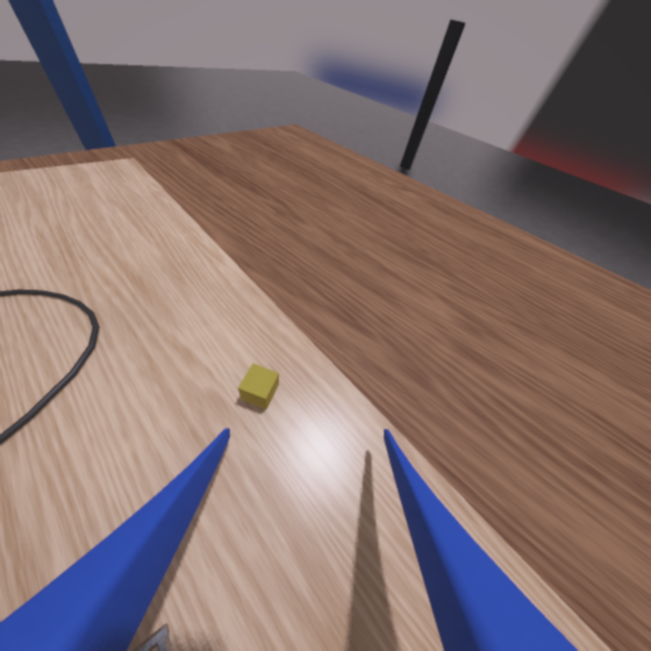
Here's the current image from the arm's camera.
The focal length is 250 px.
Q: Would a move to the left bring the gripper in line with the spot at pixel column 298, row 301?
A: yes
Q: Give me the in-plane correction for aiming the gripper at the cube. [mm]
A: left 28 millimetres, up 18 millimetres
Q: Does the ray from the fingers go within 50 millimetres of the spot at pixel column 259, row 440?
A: yes
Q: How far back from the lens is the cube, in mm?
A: 139 millimetres
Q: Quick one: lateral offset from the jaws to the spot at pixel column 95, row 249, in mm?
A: left 183 millimetres
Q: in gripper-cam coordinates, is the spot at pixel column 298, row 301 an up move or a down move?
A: up
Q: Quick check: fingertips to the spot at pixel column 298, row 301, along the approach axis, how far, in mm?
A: 96 millimetres
